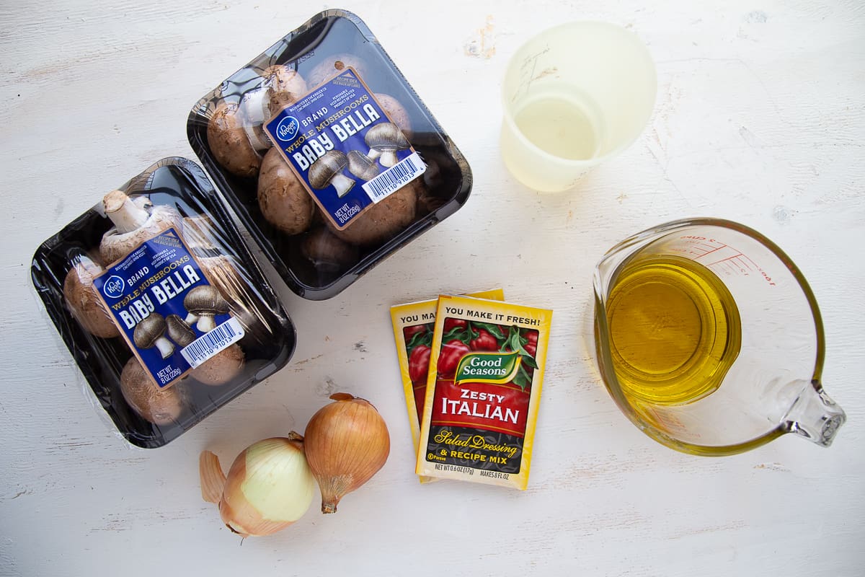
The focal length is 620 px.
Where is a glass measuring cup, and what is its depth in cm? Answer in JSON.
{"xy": [712, 339], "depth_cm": 38.2}
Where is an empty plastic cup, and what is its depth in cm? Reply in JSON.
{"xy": [574, 101], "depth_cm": 40.5}
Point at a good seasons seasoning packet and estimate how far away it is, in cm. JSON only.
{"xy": [483, 391], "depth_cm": 41.9}
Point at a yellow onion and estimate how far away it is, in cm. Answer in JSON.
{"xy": [345, 446], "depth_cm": 38.3}
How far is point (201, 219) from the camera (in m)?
0.36
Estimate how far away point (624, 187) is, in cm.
42.3
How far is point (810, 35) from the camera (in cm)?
42.6
